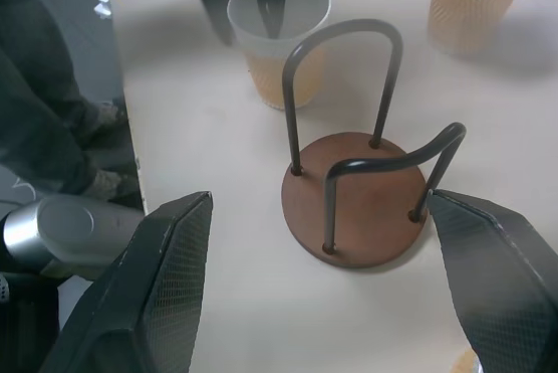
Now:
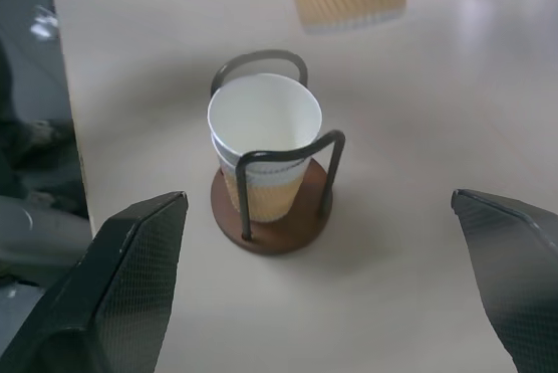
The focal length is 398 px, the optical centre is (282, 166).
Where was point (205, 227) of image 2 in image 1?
[278, 234]
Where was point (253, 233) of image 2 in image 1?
[336, 245]
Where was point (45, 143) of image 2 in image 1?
[111, 122]
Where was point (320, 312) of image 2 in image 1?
[417, 340]
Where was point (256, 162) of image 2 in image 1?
[352, 173]
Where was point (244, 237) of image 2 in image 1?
[325, 249]
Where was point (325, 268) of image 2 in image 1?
[421, 287]
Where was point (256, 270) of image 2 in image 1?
[339, 287]
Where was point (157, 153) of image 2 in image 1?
[222, 146]
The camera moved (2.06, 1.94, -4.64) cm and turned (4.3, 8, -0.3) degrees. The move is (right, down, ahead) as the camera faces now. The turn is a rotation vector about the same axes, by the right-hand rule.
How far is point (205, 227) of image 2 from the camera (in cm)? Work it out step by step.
Same point in image 1: (278, 234)
Lens distortion: small
Corrected for the turn = (278, 234) rotated by (-4.3, -8, 0.3) degrees = (221, 266)
Disparity in y = 266 - 227 = 39 px
Pixels from centre = 266 - 166 = 100 px
Depth = (focal length * move down - pixels from centre * move ahead) / disparity = (398 * 1.94 - 100 * (-4.64)) / 39 = (772.12 - (-464)) / 39 = 1236.12 / 39 = 31.7 cm
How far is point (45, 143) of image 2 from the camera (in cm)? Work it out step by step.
Same point in image 1: (111, 122)
Lens distortion: small
Corrected for the turn = (111, 122) rotated by (-4.3, -8, 0.3) degrees = (42, 149)
Disparity in y = 149 - 143 = 6 px, too small to triangulate
Estimated depth ≈ 119.2 cm
